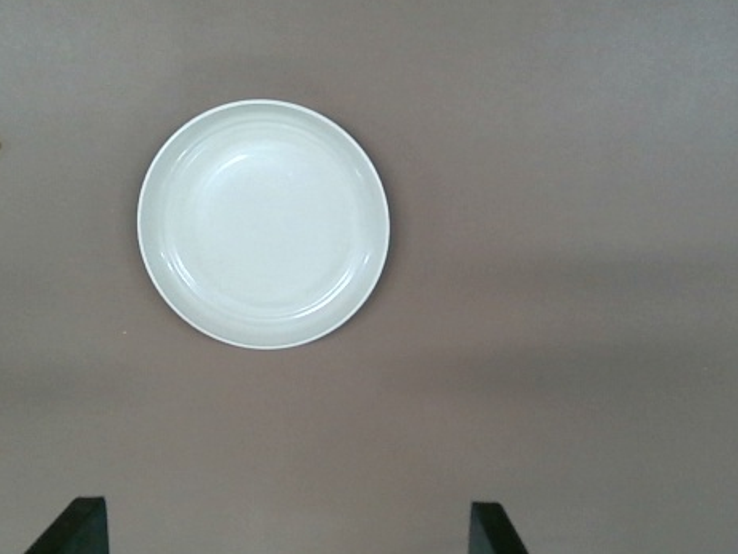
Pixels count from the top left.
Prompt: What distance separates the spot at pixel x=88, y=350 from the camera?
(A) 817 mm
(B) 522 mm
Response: (B)

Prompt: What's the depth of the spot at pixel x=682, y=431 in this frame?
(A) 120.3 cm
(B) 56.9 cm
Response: (B)

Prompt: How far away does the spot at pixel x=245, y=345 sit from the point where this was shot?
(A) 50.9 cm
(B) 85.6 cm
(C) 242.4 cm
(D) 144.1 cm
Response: (A)

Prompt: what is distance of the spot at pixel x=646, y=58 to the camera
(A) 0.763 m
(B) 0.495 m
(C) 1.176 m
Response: (B)

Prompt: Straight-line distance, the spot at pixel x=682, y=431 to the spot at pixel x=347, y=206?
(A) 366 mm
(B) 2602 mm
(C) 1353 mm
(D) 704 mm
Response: (A)

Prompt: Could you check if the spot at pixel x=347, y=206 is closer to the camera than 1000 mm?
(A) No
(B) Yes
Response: (B)

